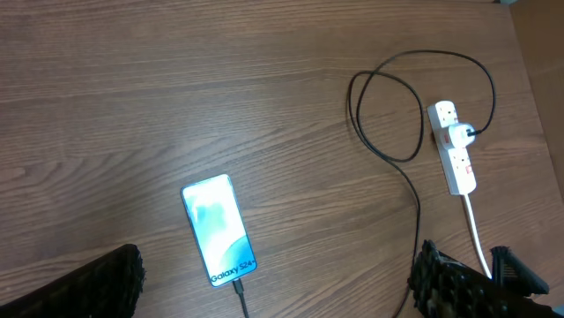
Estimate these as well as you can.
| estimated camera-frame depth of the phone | 0.441 metres |
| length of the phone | 0.157 metres |
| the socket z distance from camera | 0.617 metres |
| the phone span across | 0.073 metres |
